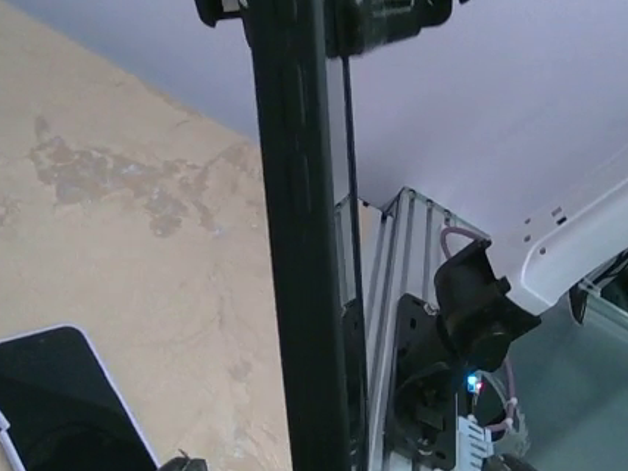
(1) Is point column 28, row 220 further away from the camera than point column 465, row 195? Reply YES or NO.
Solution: NO.
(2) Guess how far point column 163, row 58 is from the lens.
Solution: 751mm.
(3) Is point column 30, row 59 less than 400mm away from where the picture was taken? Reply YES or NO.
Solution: NO.
